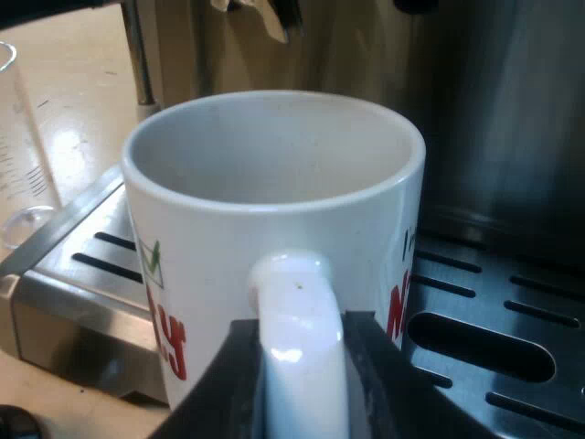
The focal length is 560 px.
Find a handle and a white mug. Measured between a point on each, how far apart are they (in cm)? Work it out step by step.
Handle: pixel (293, 297), depth ≈ 10.8 cm
White mug: pixel (265, 155), depth ≈ 18.9 cm
Offset across the image ≈ 4.0 cm
Depth offset = 18.9 - 10.8 = 8.1 cm
Total distance = √(offset across the image² + depth offset²) = √(4.0² + 8.1²) = 9.0 cm
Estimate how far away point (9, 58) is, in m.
0.291
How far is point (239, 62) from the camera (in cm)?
26.5
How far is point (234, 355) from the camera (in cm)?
9.2
